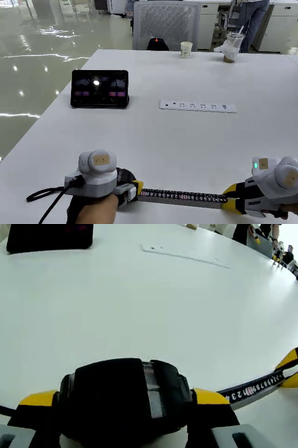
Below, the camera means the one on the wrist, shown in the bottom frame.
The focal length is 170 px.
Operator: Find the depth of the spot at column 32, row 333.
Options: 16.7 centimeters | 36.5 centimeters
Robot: 16.7 centimeters
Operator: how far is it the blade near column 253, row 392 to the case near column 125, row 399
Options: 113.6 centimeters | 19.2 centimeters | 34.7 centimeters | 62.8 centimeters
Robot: 19.2 centimeters
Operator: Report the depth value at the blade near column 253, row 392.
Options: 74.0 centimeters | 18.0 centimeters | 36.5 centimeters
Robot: 18.0 centimeters
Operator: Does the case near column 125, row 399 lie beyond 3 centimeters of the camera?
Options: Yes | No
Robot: Yes
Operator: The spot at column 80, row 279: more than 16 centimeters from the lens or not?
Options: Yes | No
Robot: Yes
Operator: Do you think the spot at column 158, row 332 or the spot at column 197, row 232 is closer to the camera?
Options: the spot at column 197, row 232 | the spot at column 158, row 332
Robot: the spot at column 158, row 332
